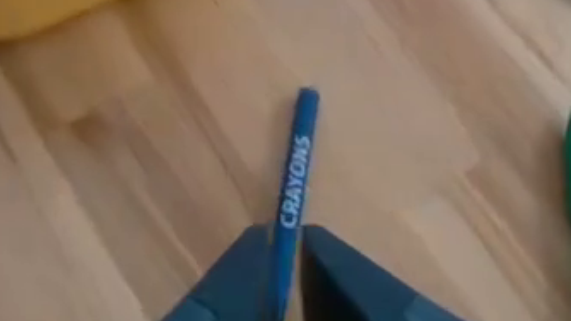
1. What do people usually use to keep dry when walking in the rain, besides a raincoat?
An umbrella
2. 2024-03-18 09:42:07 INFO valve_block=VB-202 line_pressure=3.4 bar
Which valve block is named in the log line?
The valve block is VB-202.
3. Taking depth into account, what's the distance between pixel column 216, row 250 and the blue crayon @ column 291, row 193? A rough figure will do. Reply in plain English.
Straight-line distance, pixel column 216, row 250 to the blue crayon @ column 291, row 193: 3 centimeters.
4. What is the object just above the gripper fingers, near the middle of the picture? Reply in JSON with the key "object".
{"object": "crayon"}
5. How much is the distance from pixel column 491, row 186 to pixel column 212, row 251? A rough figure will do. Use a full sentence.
Pixel column 212, row 251 lies at a distance from pixel column 491, row 186 of about 10 centimeters.
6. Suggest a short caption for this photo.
Crayon on a wooden surface
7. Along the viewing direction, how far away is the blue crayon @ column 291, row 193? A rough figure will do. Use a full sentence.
The z-distance from the camera to the blue crayon @ column 291, row 193 is 18 centimeters.
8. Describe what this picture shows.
A blue crayon lies on a light wooden surface, with dark gripper fingers at the bottom and bits of a yellow and a green object at the edges.
